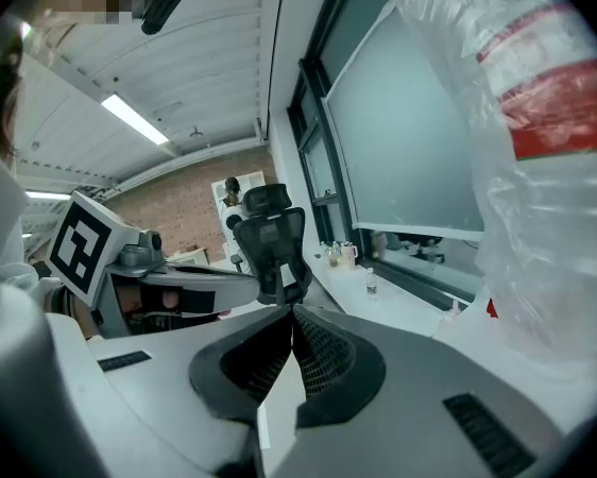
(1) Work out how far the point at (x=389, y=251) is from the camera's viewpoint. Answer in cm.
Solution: 125.3 centimetres or so.
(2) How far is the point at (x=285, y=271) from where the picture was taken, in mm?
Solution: Close to 1106 millimetres.
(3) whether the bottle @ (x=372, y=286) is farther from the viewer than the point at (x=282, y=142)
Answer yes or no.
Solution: No.
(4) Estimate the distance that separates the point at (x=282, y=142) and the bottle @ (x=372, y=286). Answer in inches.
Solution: They're about 84.8 inches apart.
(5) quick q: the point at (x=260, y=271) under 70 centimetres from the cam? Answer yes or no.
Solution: No.
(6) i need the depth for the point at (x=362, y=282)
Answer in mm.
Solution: 1207 millimetres or so.
